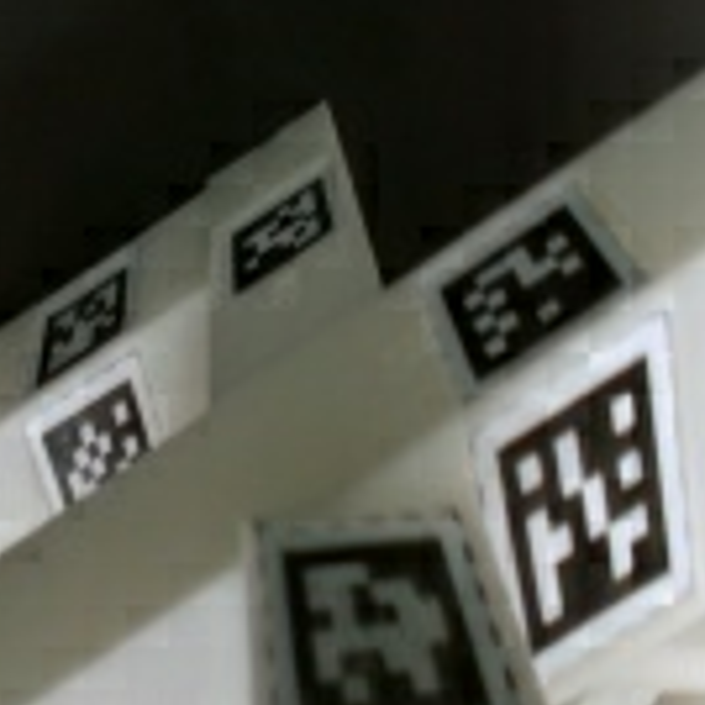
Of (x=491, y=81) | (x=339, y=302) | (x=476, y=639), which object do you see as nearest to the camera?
(x=476, y=639)

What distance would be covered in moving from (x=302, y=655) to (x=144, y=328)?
0.306 ft

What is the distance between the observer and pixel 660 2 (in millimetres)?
204

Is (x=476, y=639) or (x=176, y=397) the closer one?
(x=476, y=639)

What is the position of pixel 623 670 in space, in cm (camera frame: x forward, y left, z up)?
(12.4, -4.0, -2.6)

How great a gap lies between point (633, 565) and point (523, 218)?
3.4 centimetres

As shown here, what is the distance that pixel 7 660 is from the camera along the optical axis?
11.6cm

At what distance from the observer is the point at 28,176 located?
0.190 meters

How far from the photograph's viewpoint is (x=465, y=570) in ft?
0.336

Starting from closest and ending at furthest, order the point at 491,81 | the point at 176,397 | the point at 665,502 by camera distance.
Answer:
1. the point at 665,502
2. the point at 176,397
3. the point at 491,81

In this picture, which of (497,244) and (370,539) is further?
(497,244)

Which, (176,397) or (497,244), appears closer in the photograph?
(497,244)

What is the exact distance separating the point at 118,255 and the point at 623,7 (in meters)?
0.124

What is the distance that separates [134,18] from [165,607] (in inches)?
3.97

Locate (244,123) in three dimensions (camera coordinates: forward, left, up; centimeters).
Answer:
(19.5, 2.5, 3.0)

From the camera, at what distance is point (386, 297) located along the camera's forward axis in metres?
0.133

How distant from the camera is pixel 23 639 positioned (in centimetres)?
11.7

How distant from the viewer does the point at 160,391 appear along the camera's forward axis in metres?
0.176

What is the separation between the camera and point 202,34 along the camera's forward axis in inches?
7.44

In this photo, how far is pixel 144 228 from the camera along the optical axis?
0.647ft

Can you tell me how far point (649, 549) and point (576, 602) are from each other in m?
0.011

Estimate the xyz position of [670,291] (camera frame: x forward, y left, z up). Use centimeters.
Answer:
(11.1, -4.1, 0.4)
